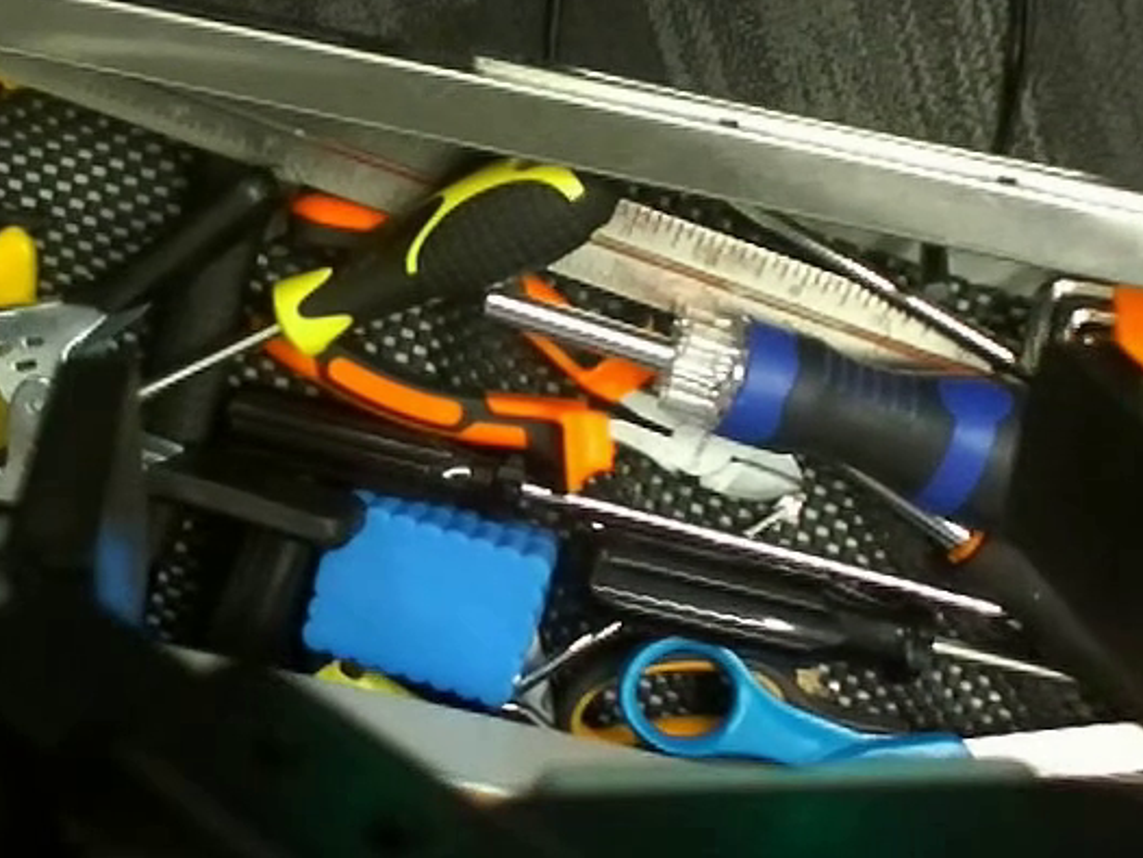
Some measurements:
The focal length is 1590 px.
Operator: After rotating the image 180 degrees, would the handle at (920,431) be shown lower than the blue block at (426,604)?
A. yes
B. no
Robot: A
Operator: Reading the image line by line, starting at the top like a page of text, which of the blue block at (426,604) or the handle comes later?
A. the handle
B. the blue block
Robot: B
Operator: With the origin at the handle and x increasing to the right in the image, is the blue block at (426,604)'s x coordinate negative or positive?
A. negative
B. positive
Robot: A
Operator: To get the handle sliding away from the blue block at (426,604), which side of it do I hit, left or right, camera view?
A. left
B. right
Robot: A
